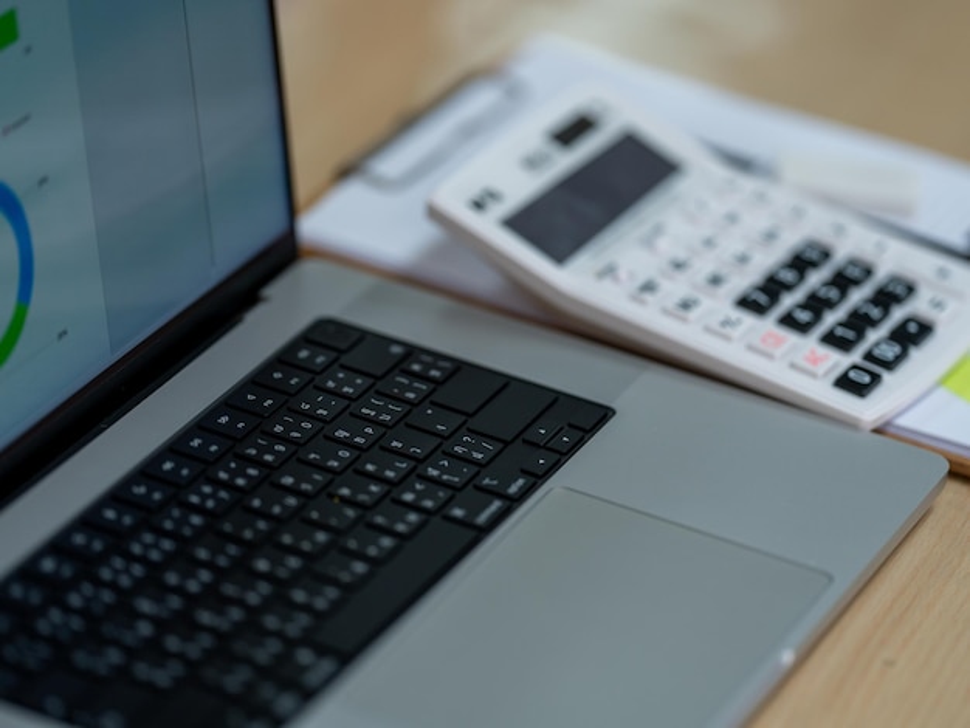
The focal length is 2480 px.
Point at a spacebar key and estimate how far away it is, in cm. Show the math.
Position in the image: (395, 587)
Opposite edges: (327, 648), (464, 527)
Apparent size = √((464 - 327)² + (648 - 527)²) = 183 px
Actual size ≈ 7.3 cm
Distance = focal length · actual size / apparent size = 2480 · 7.3 / 183 = 98.9 cm
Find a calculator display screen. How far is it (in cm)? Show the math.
Position in the image: (591, 199)
Opposite edges: (527, 240), (657, 154)
Apparent size = √((657 - 527)² + (240 - 154)²) = 156 px
Actual size ≈ 7.8 cm
Distance = focal length · actual size / apparent size = 2480 · 7.8 / 156 = 124.0 cm
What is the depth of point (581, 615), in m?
0.992
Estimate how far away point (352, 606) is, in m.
0.983
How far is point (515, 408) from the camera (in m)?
1.097
